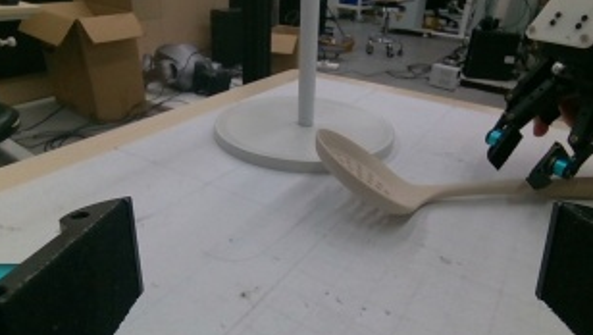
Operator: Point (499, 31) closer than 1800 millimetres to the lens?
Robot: No
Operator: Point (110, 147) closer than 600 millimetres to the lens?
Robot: Yes
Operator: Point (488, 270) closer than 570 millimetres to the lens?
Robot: Yes
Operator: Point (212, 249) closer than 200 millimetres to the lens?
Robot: No
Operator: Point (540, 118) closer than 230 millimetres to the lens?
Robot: No
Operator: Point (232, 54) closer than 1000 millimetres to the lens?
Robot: No
